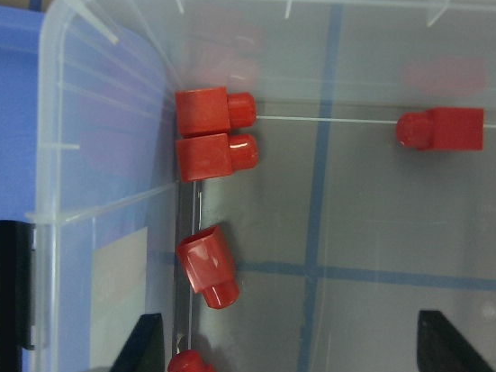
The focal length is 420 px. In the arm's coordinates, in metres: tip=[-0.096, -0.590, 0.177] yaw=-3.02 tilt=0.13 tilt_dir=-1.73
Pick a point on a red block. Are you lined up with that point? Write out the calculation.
Red block: pixel (444, 129)
Spot straight below the gripper: (265, 245)
Gap right in the picture ≈ 0.130 m
Gap up in the picture ≈ 0.087 m
Picture right, in the arm's axes = (cos(yaw), sin(yaw)) = (cos(-3.02), sin(-3.02)) = (-0.993, -0.121)
Picture up, in the arm's axes = (-sin(yaw), cos(yaw)) = (0.121, -0.993)
Move = gap right × picture right + gap up × picture up = 0.130 × (-0.993, -0.121) + 0.087 × (0.121, -0.993) = (-0.119, -0.102) m
Goal = tip + move = (-0.096, -0.590) + (-0.119, -0.102) = (-0.215, -0.692) m
Distance to move = √((-0.119)² + (-0.102)²) = 0.157 m
Lined up (within 0.02 m)? 0.157 ≥ 0.02, so no
